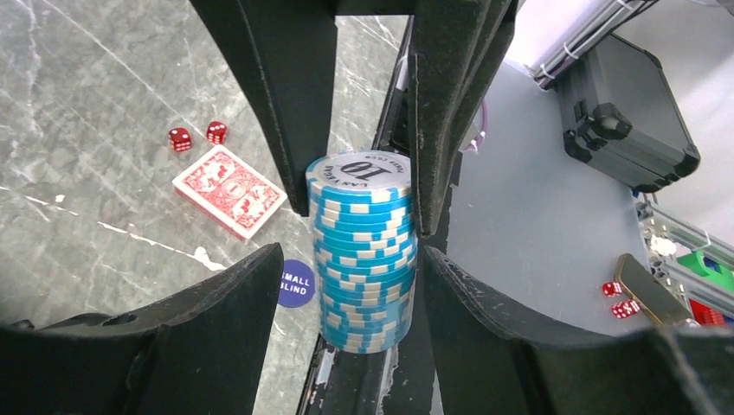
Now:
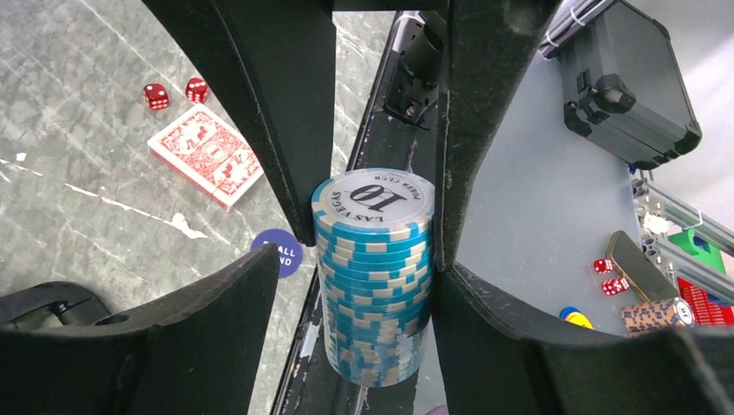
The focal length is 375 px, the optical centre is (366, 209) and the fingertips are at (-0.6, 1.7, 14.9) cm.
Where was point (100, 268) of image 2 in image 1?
[129, 300]
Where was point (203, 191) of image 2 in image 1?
[223, 225]
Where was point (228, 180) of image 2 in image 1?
[246, 214]
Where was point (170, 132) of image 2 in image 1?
[192, 172]
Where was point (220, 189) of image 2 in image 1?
[238, 223]
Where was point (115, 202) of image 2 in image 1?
[142, 238]
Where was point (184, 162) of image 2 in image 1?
[206, 198]
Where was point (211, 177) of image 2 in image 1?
[230, 212]
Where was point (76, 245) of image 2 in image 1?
[107, 279]
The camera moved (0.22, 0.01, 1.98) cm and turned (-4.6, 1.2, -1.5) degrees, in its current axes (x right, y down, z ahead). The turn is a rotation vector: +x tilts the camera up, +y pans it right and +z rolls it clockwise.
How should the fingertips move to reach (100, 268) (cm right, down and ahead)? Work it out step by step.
Match in image 1: (129, 300)
Lens distortion: small
Corrected for the turn = (129, 300) rotated by (4.6, -1.2, 1.5) degrees = (120, 263)
Disparity in x = 120 - 100 = 20 px
Pixels from centre = 120 - 366 = -246 px
Depth = (focal length · move right - pixels from centre · move ahead) / disparity = (375 · 0.22 - (-246) · 1.98) / 20 = (82.5 - (-487.08)) / 20 = 569.58 / 20 = 28.5 cm
Right of the camera ≈ -20.4 cm
Down from the camera ≈ 4.5 cm
Offset = (right, down, depth) - fingertips = (-20.4, 4.5, 28.5) - (-0.6, 1.7, 14.9) = (-19.8, 2.8, 13.6) cm
Would the fingertips close on that exact spot? no
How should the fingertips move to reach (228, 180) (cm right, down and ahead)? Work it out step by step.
Match in image 1: (246, 214)
Lens distortion: small
Corrected for the turn = (246, 214) rotated by (4.6, -1.2, 1.5) degrees = (237, 181)
Disparity in x = 237 - 228 = 9 px, too small to triangulate
Estimated depth ≈ 33.9 cm
Right of the camera = (x - centre x) · depth / focal length = (228 - 366) · 33.9 / 375 = -12.5 cm
Down from the camera = (y - centre y) · depth / focal length = (180 - 209) · 33.9 / 375 = -2.6 cm
Offset = (right, down, depth) - fingertips = (-12.5, -2.6, 33.9) - (-0.6, 1.7, 14.9) = (-11.9, -4.3, 19.0) cm
Would the fingertips close on that exact spot? no
